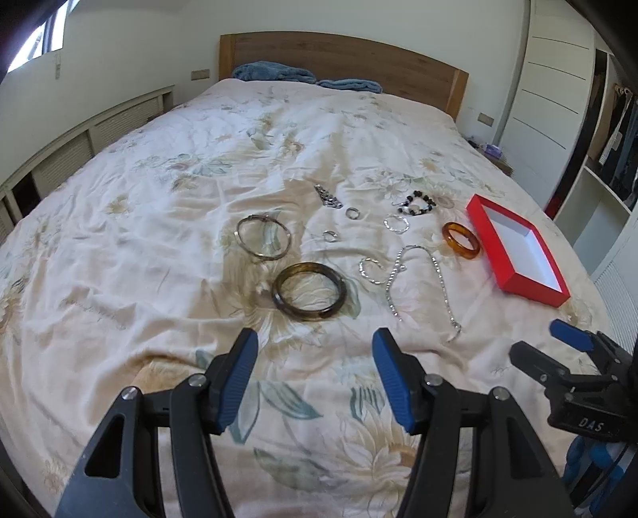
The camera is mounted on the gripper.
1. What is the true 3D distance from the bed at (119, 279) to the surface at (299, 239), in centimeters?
Estimated: 23.2 centimeters.
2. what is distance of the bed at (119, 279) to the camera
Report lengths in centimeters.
Around 21.7 centimeters.
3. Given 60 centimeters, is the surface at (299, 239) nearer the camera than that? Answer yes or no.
Yes
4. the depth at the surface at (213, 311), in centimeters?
About 20.5 centimeters from the camera.
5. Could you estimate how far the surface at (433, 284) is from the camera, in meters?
It's 0.283 meters away.
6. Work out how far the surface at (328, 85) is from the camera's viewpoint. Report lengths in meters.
Depth: 1.154 meters.
